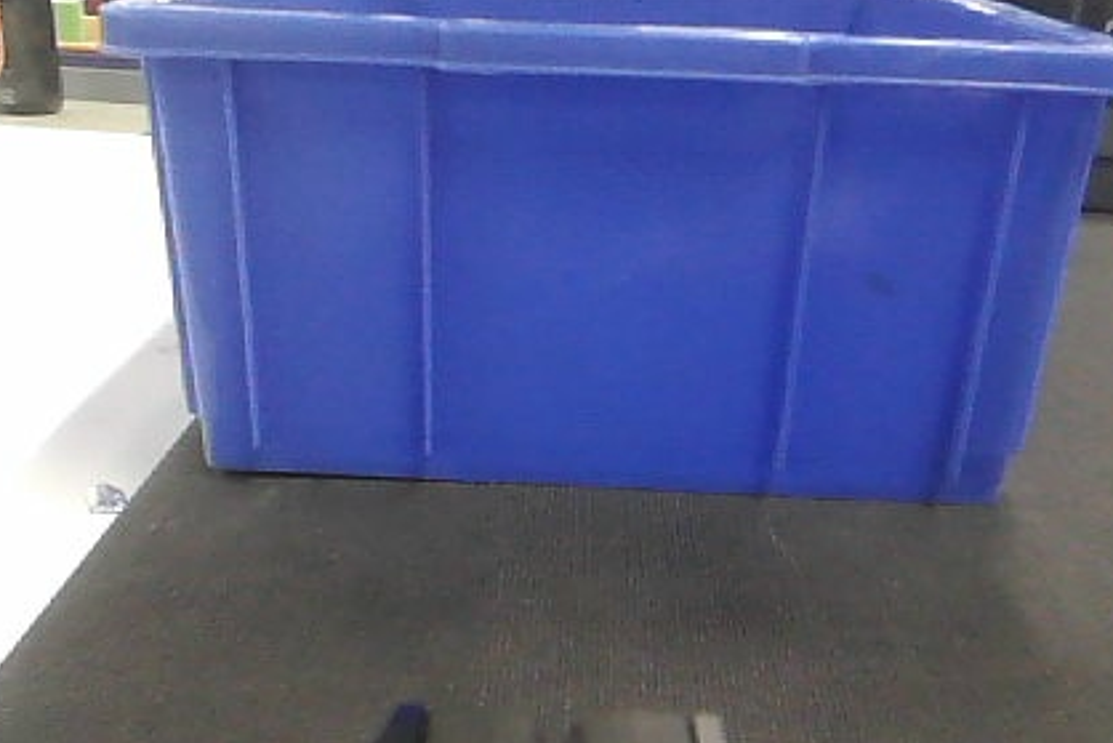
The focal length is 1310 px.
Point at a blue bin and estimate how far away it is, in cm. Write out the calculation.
Location: (517, 217)
Edges: (165, 204), (1070, 244)
Size in pixels = √((1070 - 165)² + (244 - 204)²) = 906 px
Real size ≈ 32.1 cm
Depth = focal length · real size / size in pixels = 1310 · 32.1 / 906 = 46.4 cm
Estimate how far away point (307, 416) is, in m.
0.504
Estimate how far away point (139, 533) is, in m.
0.467
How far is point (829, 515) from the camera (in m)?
0.501
